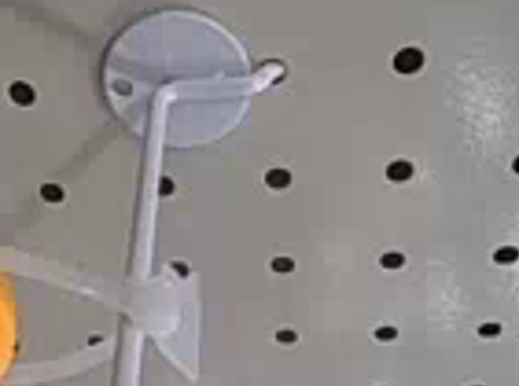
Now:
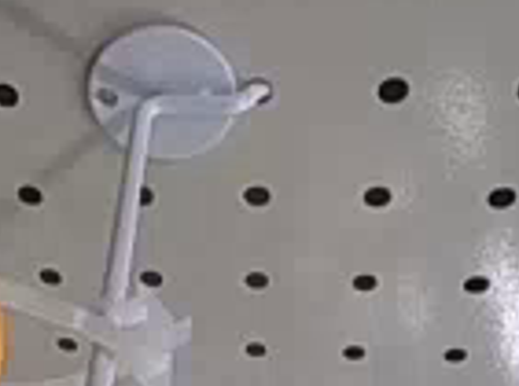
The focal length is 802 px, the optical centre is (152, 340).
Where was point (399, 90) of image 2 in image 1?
[414, 59]
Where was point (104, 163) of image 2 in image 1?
[123, 155]
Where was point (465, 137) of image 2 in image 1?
[485, 104]
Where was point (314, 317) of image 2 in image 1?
[343, 300]
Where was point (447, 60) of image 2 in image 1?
[460, 28]
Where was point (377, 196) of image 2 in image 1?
[399, 170]
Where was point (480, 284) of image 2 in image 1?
[510, 255]
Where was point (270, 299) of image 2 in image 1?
[297, 284]
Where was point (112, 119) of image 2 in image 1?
[128, 109]
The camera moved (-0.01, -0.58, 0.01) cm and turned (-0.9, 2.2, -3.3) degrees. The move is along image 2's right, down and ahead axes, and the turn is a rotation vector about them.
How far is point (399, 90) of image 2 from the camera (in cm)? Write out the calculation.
Match in image 1: (414, 59)
Lens distortion: small
With the camera's turn undone = (414, 59) rotated by (0.9, -2.2, 3.3) degrees = (398, 63)
Disparity in y = 63 - 90 = -27 px
Pixels from centre = 63 - 340 = -277 px
Depth = (focal length * move down - pixels from centre * move ahead) / disparity = (802 * (-0.58) - (-277) * 0.01) / (-27) = (-465.16 - (-2.77)) / (-27) = -462.39 / (-27) = 17.1 cm
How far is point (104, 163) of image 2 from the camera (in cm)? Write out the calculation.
Match in image 1: (123, 155)
Lens distortion: small
With the camera's turn undone = (123, 155) rotated by (0.9, -2.2, 3.3) degrees = (103, 139)
Disparity in y = 139 - 163 = -24 px
Pixels from centre = 139 - 340 = -201 px
Depth = (focal length * move down - pixels from centre * move ahead) / disparity = (802 * (-0.58) - (-201) * 0.01) / (-24) = (-465.16 - (-2.01)) / (-24) = -463.15 / (-24) = 19.3 cm
